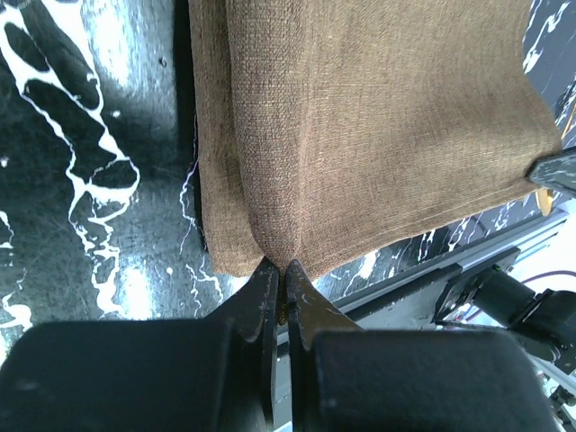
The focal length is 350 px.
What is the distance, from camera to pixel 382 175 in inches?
8.10

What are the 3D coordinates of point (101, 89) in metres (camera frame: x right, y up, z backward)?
(-0.066, 0.046, -0.122)

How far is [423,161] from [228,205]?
125mm

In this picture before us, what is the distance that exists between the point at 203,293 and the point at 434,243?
0.253m

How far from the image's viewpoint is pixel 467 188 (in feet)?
0.750

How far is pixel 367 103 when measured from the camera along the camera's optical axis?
0.185 metres

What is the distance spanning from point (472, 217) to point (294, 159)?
0.316 metres

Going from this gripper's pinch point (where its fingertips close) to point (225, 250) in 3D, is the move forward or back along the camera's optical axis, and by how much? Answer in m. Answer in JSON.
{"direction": "forward", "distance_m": 0.028}

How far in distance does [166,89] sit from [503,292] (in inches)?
19.34

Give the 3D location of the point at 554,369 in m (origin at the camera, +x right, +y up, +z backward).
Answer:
(0.310, -0.175, -0.405)

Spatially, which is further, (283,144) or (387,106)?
(387,106)

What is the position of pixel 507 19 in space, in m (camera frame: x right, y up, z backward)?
(0.143, 0.131, -0.228)

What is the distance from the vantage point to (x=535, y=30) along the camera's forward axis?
0.264m

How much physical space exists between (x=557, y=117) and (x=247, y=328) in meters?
0.451

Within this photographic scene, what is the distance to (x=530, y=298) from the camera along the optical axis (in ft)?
1.476

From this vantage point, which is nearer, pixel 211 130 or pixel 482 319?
pixel 211 130

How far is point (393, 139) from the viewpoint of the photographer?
205mm

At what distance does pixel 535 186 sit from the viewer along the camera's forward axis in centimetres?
23.2

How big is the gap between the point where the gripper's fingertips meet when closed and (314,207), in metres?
0.045

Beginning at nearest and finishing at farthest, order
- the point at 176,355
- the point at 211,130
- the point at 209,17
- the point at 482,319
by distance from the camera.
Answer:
the point at 176,355
the point at 209,17
the point at 211,130
the point at 482,319

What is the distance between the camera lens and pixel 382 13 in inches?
6.56

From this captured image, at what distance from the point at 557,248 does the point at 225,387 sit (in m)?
0.868

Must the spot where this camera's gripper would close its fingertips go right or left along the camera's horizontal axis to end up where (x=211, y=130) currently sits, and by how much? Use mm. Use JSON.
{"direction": "left", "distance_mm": 30}

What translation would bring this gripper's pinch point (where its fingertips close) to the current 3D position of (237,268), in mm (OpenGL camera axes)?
(-26, -7, -38)

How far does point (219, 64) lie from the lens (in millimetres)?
132

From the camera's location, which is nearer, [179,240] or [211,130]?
[211,130]

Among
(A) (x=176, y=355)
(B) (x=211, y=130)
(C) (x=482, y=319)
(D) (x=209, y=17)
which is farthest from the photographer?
(C) (x=482, y=319)
